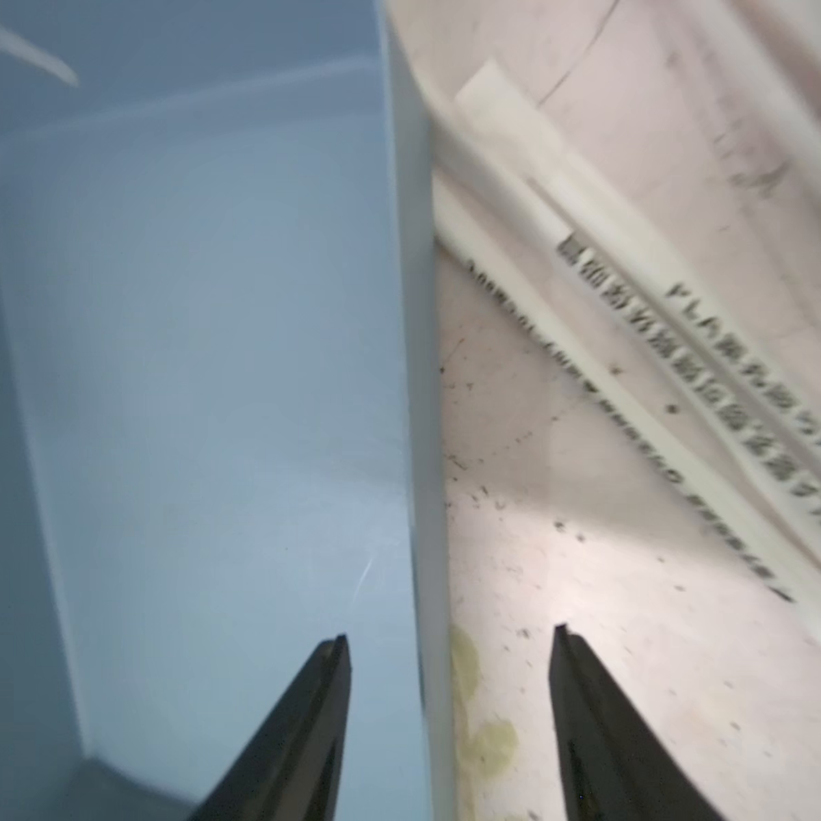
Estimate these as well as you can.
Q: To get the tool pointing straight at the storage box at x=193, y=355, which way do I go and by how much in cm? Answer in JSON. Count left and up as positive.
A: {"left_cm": 8.0, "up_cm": 3.6}
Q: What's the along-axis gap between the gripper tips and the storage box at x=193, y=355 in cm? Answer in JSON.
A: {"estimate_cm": 7.3}
